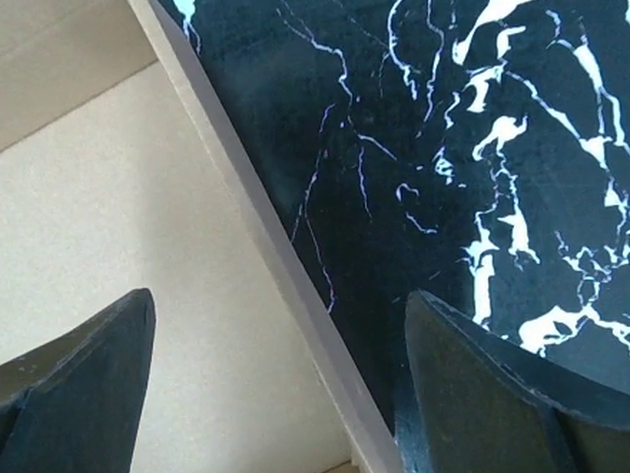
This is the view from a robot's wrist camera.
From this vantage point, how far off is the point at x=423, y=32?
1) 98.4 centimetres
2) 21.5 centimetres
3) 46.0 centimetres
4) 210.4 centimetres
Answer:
2) 21.5 centimetres
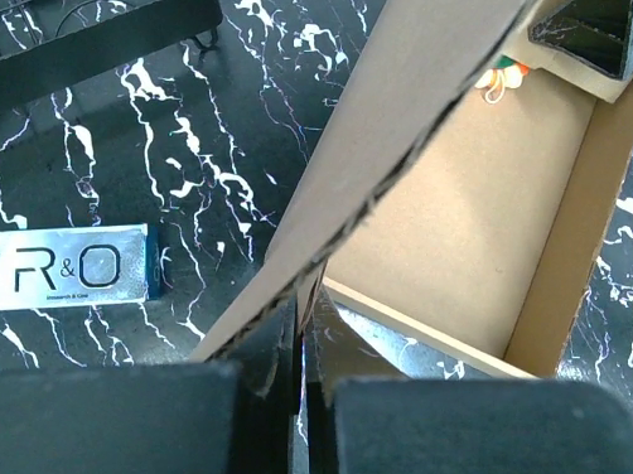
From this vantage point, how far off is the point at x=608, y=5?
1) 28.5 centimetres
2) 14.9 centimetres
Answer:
1) 28.5 centimetres
